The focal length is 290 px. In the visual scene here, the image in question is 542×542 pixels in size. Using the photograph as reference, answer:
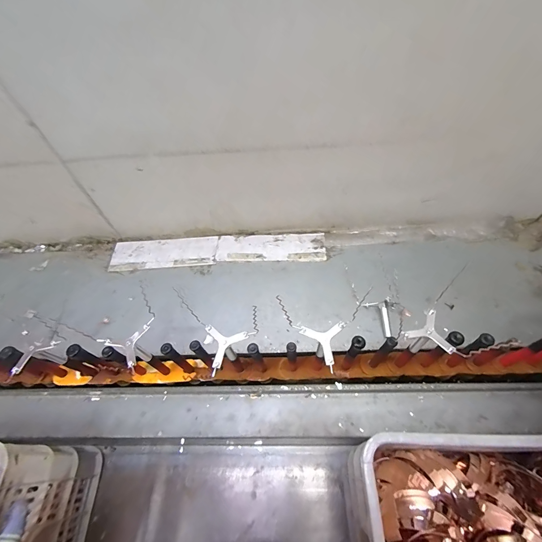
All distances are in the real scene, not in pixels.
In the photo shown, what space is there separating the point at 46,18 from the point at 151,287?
21.06 inches

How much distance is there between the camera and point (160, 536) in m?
0.61

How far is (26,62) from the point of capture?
50.9cm

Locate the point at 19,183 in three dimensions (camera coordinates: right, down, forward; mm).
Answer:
(-583, -202, 679)

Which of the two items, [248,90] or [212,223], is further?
[212,223]

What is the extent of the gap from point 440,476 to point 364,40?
706 mm

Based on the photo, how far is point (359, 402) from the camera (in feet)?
1.89

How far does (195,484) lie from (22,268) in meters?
0.73

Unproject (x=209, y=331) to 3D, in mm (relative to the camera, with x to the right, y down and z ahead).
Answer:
(-100, 99, 477)

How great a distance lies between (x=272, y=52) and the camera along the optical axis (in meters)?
0.49

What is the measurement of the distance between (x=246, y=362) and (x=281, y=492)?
309 millimetres

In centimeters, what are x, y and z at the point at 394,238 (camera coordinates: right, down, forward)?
(33.6, -8.7, 79.3)

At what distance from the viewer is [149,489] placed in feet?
2.17

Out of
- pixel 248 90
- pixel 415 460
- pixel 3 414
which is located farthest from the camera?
pixel 3 414

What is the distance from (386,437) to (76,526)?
0.66m

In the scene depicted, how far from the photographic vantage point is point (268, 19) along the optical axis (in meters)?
0.46

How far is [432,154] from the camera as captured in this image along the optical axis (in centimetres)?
64.9

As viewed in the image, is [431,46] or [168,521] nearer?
[431,46]

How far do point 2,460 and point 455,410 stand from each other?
2.535 ft

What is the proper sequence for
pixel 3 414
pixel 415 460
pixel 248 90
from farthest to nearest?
pixel 3 414, pixel 248 90, pixel 415 460

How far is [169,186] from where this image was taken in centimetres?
71.6

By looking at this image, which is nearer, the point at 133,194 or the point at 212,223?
the point at 133,194

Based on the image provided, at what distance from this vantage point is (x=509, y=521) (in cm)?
42.5
